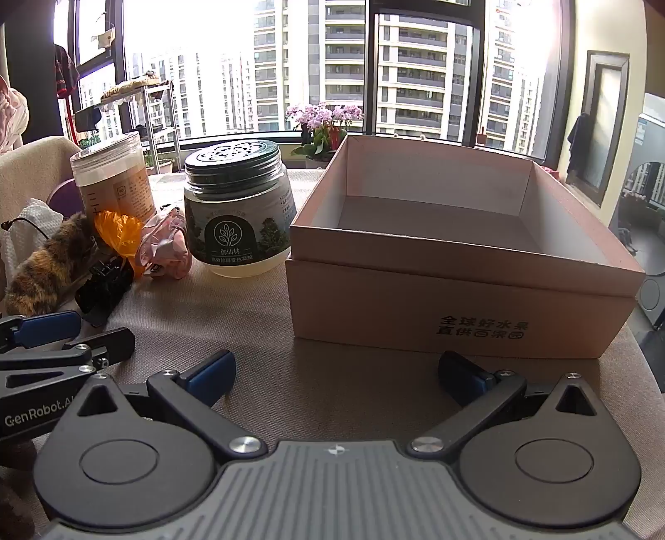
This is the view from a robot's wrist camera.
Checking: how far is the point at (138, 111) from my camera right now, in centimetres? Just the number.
182.1

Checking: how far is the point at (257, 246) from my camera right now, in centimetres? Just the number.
17.7

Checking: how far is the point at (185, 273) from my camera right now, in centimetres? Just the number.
20.2

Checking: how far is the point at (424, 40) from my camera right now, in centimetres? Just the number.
144.9

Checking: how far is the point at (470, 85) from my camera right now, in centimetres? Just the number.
156.4

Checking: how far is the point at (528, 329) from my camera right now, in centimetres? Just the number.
13.5

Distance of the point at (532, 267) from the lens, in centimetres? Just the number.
11.3

